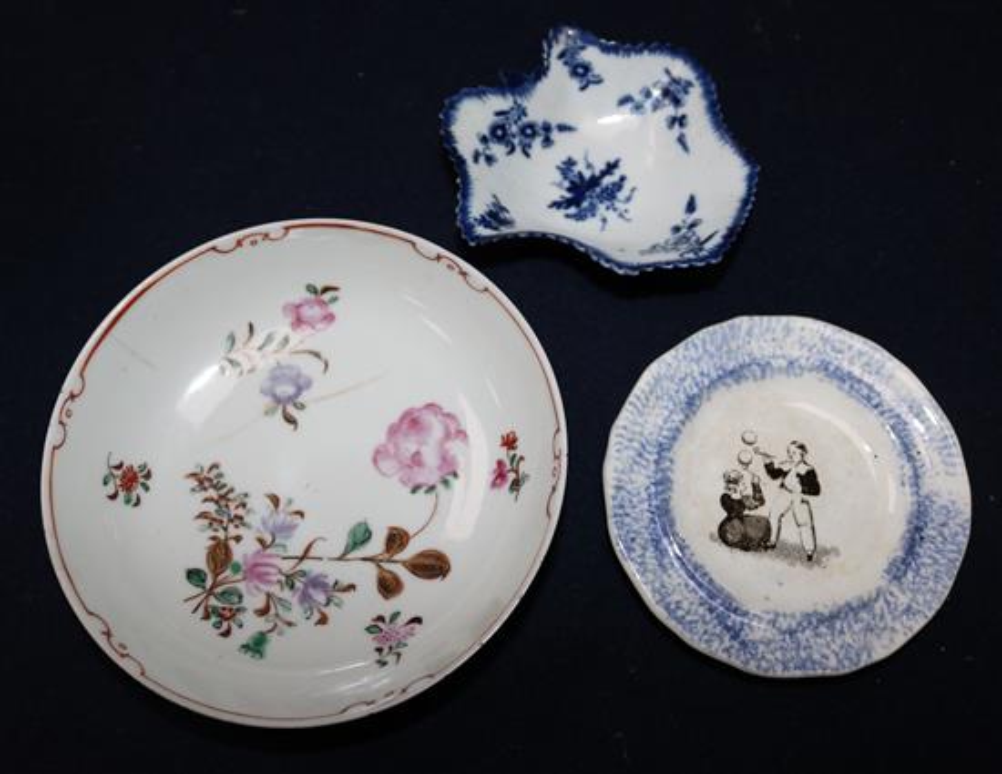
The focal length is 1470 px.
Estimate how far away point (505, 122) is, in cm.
46.7
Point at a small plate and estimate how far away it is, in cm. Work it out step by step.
Position in the image: (305, 472)
Edges: (79, 614), (531, 330)
Span in the image = √((531 - 79)² + (614 - 330)²) = 534 px
Real span ≈ 16.0 cm
Depth = focal length · real span / span in the image = 1470 · 16.0 / 534 = 44.0 cm
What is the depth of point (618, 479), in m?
0.441
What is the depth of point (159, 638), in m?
0.425
